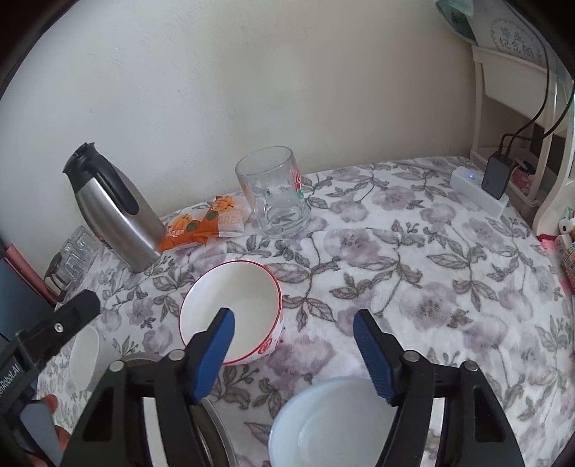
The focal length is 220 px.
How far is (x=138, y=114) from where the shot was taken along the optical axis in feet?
1.03

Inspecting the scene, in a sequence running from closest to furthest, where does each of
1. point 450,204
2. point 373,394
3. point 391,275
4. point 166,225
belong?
point 373,394
point 391,275
point 450,204
point 166,225

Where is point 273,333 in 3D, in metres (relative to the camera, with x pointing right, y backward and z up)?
(-0.016, -0.181, -0.070)

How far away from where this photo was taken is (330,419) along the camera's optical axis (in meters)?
0.15

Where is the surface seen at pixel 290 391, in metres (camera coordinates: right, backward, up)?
(-0.001, -0.190, -0.138)

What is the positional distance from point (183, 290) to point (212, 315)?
0.291 ft

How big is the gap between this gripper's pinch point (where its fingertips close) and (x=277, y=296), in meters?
0.07

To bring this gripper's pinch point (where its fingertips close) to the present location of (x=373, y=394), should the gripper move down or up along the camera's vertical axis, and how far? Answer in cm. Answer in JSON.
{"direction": "down", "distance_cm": 7.6}

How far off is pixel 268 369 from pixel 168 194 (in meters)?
0.47

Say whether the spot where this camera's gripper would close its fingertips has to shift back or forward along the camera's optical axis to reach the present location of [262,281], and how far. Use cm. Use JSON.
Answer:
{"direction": "forward", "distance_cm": 10.9}

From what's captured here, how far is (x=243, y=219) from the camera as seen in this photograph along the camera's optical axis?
35.1 centimetres

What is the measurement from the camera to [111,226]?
0.29m

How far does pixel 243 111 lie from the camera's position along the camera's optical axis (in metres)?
0.35

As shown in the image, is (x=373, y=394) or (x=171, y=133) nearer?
(x=373, y=394)

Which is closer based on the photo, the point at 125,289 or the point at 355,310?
the point at 355,310

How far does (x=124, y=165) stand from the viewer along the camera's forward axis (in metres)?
0.39

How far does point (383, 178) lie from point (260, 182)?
238 mm

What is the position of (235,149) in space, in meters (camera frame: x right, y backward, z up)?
(-0.117, -0.412, 0.216)

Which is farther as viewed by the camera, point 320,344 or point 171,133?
point 171,133

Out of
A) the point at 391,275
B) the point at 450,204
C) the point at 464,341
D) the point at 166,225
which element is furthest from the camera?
the point at 166,225

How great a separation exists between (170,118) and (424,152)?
563 millimetres

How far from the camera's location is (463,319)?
0.18 m

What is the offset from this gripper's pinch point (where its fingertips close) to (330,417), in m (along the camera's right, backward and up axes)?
(0.031, -0.018, -0.104)

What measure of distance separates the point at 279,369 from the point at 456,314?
0.20m

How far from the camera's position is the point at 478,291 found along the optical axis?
191mm

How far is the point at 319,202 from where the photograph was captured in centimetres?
35.6
